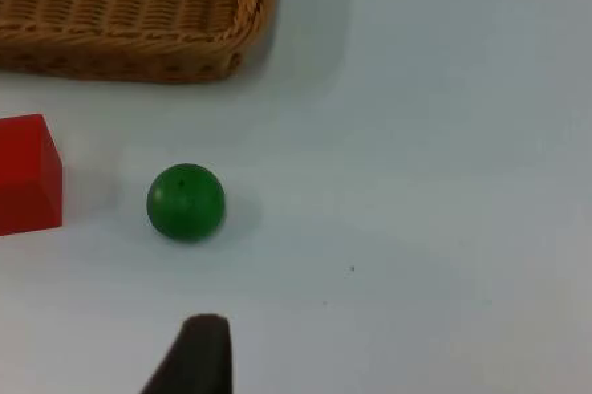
(1) What would you say the width of the green ball is?
Solution: 4.3 cm
(2) Give the depth of the red cube relative to the camera.
Solution: 43.4 cm
(3) Determine the distance from the red cube at [7, 175] to the green ball at [186, 203].
Solution: 9.7 cm
(4) Need depth of the green ball from the camera.
Solution: 43.7 cm
